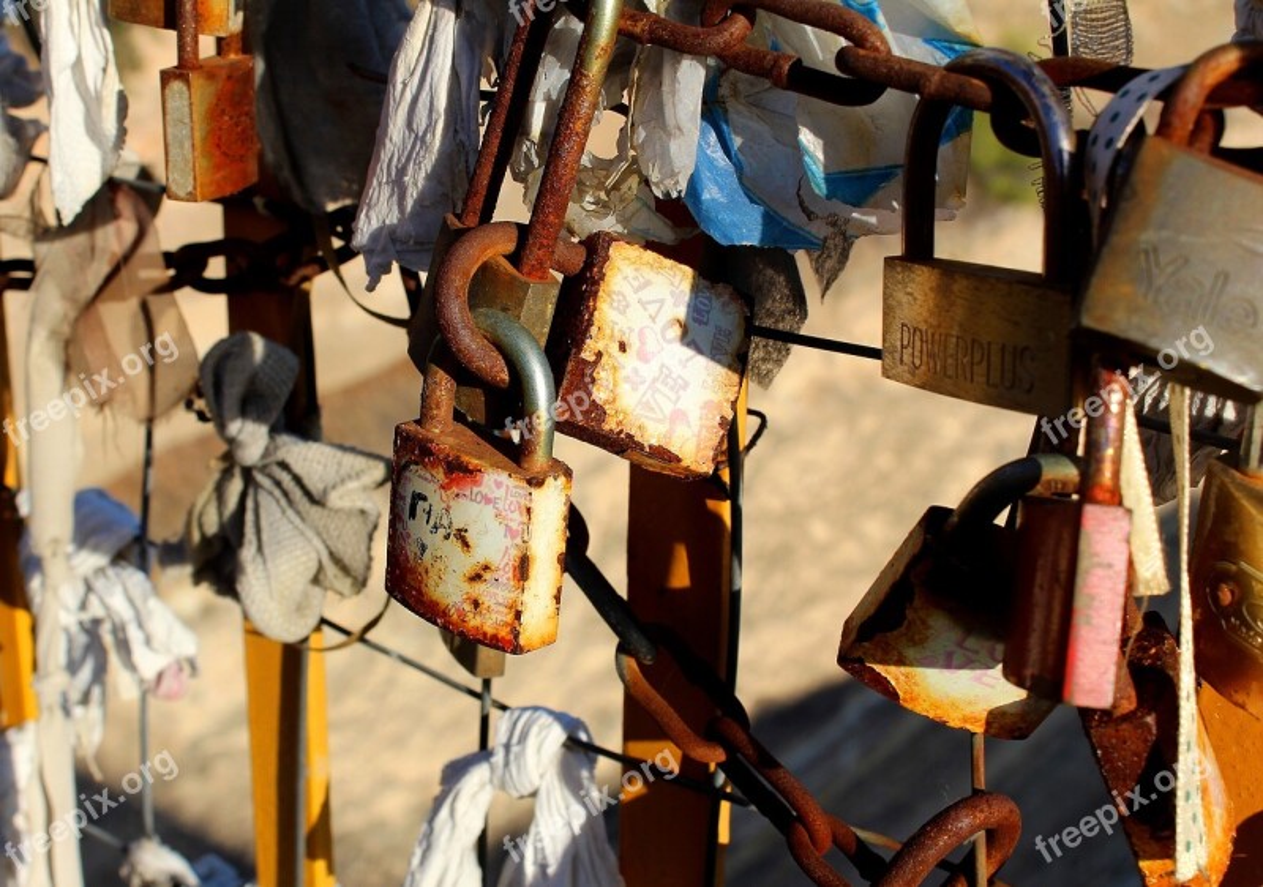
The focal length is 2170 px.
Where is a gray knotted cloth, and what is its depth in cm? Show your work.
Location: (280, 497)
Edges: (242, 333), (305, 636)
Apparent size = sqrt((305 - 242)^2 + (636 - 333)^2) = 309 px
Real size ≈ 8.7 cm
Distance from the camera = focal length * real size / apparent size = 2170 * 8.7 / 309 = 61.1 cm
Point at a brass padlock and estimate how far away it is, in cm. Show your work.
Location: (973, 299)
Edges: (976, 400), (998, 49)
Apparent size = sqrt((998 - 976)^2 + (400 - 49)^2) = 352 px
Real size ≈ 6.2 cm
Distance from the camera = focal length * real size / apparent size = 2170 * 6.2 / 352 = 38.2 cm
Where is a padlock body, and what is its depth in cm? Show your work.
Location: (648, 357)
Edges: (607, 234), (689, 474)
Apparent size = sqrt((689 - 607)^2 + (474 - 234)^2) = 254 px
Real size ≈ 5.1 cm
Distance from the camera = focal length * real size / apparent size = 2170 * 5.1 / 254 = 43.6 cm
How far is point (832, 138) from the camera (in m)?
0.434
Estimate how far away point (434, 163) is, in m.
0.489
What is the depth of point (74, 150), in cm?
53.9
